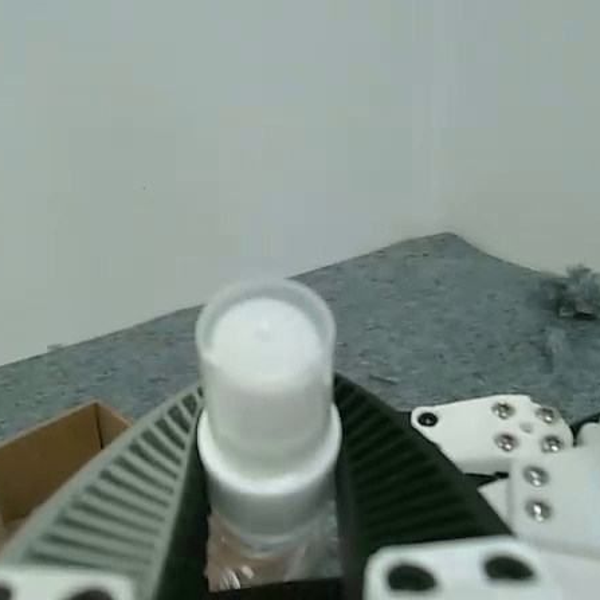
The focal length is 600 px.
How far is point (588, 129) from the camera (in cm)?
68.2
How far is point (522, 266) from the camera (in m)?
0.768
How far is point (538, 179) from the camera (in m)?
0.743
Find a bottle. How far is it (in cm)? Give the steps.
Pixel: (270, 419)
Opposite edges: (197, 437), (339, 430)
Size in pixels = √((339 - 197)² + (437 - 430)²) = 142 px
Actual size ≈ 2.6 cm
Distance = focal length · actual size / size in pixels = 600 · 2.6 / 142 = 11.0 cm
